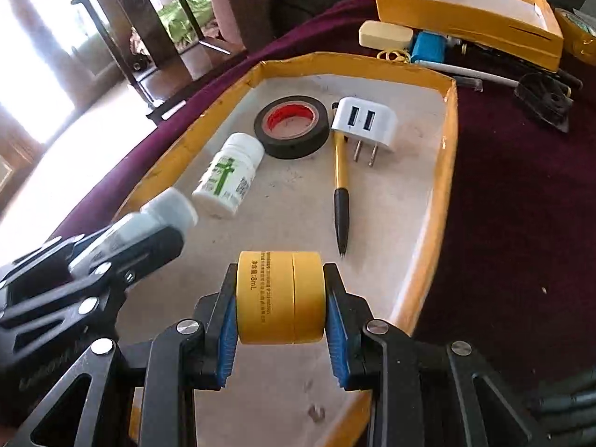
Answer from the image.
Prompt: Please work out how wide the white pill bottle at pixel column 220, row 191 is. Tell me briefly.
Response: Maybe 3.1 cm.

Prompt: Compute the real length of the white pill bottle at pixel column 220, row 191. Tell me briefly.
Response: Around 6.3 cm, longest side.

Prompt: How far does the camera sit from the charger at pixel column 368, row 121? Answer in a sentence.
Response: It's about 16.4 cm away.

